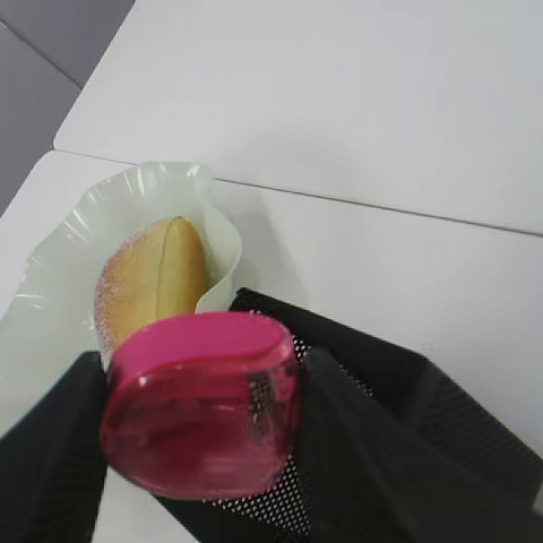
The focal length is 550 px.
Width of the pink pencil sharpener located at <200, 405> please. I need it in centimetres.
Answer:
Roughly 3.6cm
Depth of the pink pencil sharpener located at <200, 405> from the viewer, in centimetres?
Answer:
Roughly 10.4cm
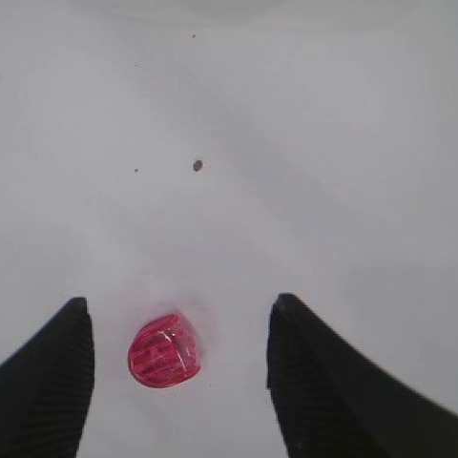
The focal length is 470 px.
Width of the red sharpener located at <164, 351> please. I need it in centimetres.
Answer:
Roughly 4.5cm
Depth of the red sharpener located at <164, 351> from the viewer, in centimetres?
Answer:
Roughly 27.8cm
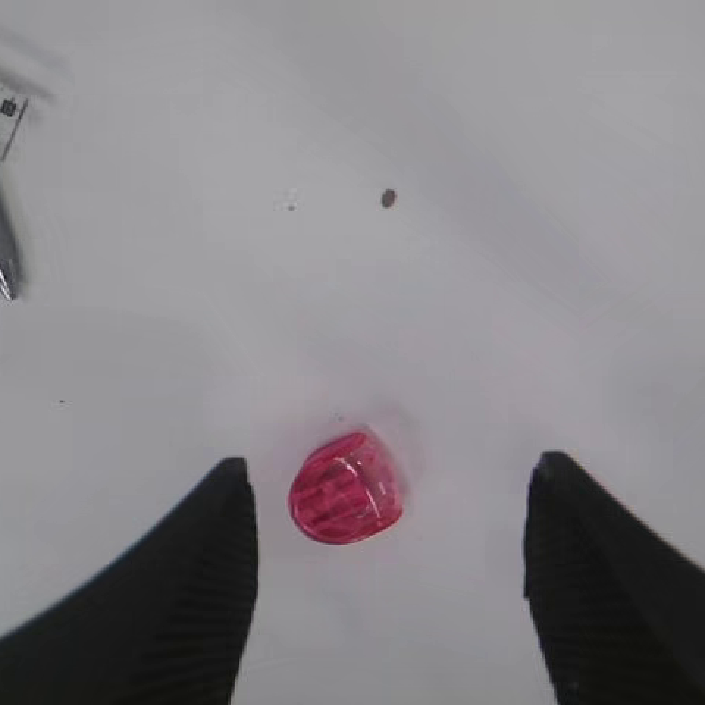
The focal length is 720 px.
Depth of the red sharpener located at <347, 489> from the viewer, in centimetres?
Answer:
Roughly 27.6cm
